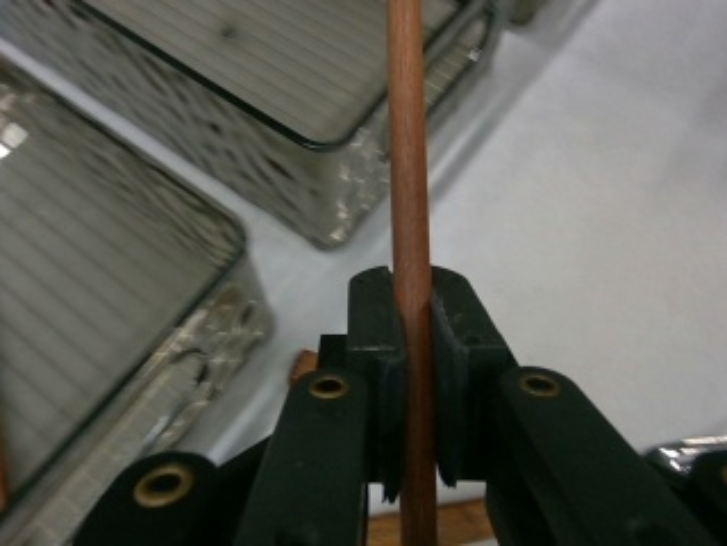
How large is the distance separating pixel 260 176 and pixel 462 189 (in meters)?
0.098

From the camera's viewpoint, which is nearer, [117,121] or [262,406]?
[262,406]

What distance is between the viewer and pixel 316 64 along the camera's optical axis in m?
0.266

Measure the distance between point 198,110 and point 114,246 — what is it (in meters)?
0.078

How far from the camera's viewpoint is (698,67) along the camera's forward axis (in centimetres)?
27.7

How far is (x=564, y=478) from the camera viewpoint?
53 millimetres

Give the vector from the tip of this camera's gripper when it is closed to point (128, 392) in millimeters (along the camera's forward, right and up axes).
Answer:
(13, -70, -23)

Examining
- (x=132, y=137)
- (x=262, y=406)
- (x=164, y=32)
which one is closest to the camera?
(x=262, y=406)

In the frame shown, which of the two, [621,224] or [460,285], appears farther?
[621,224]

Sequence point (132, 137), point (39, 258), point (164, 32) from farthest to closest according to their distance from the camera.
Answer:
point (164, 32) > point (132, 137) > point (39, 258)

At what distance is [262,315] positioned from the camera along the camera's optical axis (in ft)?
0.615

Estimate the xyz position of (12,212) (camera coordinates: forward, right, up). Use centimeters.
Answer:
(22.4, -16.1, 2.8)

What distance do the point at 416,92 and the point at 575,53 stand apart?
231 mm

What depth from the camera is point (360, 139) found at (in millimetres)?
162

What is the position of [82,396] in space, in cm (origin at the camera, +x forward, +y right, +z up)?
(19.4, -11.1, -4.9)

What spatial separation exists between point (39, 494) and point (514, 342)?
0.171 m

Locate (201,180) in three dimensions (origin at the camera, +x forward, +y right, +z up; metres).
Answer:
(0.236, -0.078, 0.044)

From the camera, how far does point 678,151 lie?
0.829 ft

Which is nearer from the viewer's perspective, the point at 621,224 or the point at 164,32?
the point at 621,224

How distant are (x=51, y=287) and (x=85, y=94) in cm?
10.8

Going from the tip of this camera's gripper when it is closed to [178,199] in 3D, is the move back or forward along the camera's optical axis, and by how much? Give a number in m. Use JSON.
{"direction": "forward", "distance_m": 0.046}

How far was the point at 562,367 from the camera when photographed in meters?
0.205

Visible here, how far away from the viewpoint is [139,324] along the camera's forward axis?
206 mm

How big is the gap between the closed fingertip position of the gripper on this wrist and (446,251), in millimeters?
116

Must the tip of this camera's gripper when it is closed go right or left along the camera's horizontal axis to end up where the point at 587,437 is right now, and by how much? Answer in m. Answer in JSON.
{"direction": "right", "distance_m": 0.017}

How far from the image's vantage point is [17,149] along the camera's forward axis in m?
0.238

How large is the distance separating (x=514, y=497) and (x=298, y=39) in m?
0.266
